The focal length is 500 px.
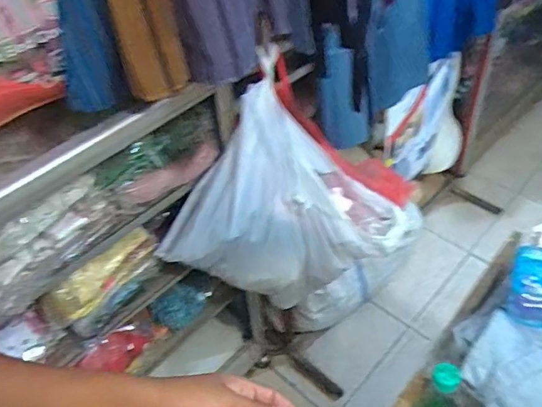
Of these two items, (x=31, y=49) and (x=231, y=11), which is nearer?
(x=31, y=49)

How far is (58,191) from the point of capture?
772mm

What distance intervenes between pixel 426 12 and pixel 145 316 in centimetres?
95.9

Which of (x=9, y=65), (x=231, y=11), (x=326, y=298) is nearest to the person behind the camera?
(x=9, y=65)

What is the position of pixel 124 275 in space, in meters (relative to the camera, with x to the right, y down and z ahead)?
(-0.291, 0.143, 0.995)

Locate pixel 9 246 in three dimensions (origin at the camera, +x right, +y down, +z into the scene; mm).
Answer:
(-407, 67, 781)

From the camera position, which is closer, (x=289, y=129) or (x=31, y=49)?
(x=31, y=49)

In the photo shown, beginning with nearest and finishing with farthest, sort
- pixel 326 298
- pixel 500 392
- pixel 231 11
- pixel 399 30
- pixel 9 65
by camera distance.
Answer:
pixel 500 392, pixel 9 65, pixel 231 11, pixel 399 30, pixel 326 298

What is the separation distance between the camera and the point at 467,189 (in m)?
2.082

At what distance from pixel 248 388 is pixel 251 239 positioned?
1.573ft

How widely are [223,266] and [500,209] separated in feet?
4.781

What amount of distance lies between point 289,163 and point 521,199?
150.8 centimetres

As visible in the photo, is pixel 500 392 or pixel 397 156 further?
pixel 397 156

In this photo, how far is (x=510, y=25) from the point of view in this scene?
1847 millimetres

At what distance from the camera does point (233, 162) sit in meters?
0.902

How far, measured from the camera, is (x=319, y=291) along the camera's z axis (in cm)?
134.5

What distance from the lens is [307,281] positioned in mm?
1057

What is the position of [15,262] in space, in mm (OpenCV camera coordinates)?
(-404, 93, 794)

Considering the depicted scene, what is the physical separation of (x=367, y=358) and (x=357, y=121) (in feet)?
2.823

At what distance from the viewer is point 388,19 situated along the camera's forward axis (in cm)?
106.4

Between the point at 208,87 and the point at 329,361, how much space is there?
1.124 meters

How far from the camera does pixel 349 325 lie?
5.711 feet

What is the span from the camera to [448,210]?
2.059m
